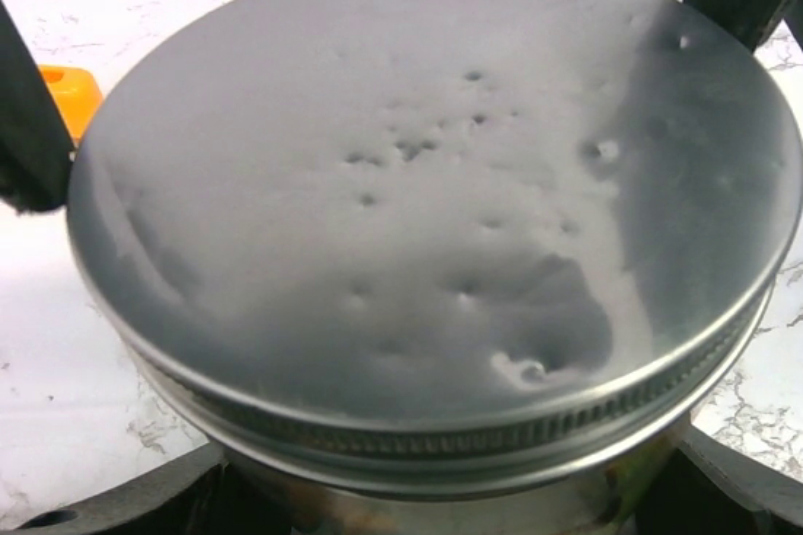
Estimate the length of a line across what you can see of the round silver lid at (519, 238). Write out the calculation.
Physical size ≈ 7.1 cm
Endpoints: (72, 238), (790, 238)
Apparent size = 790 − 72 = 718 px
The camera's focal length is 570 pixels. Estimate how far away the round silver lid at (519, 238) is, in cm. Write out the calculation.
Distance from the camera = focal length × physical size / apparent size = 570 × 7.1 / 718 = 5.6 cm
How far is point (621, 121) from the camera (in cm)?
6.5
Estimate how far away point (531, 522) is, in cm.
6.9
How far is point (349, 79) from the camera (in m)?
0.07
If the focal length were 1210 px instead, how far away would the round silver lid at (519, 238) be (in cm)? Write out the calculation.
Distance from the camera = focal length × physical size / apparent size = 1210 × 7.1 / 718 = 12.0 cm
